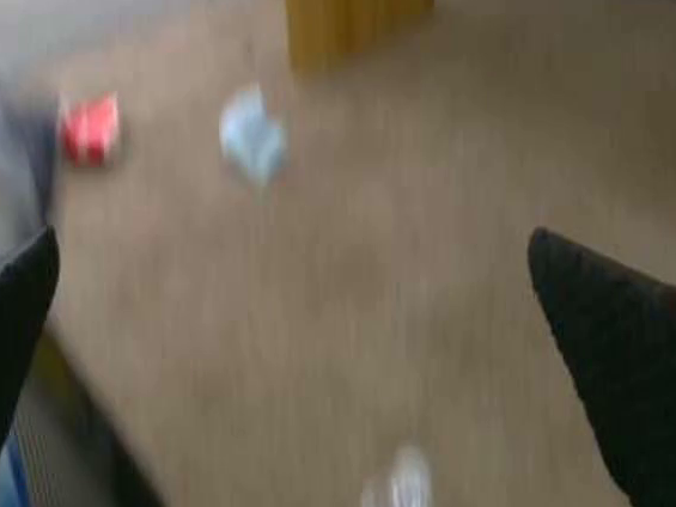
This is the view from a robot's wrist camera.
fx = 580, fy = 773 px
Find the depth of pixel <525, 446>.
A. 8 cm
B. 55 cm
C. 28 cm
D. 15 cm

B

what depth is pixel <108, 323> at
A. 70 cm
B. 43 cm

A

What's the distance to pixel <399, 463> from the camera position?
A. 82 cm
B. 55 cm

B

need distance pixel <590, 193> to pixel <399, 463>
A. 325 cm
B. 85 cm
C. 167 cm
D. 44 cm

D

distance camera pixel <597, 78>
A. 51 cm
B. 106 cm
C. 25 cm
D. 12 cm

B

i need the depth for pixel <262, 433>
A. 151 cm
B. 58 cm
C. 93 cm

B

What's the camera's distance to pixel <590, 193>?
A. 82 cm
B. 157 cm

A

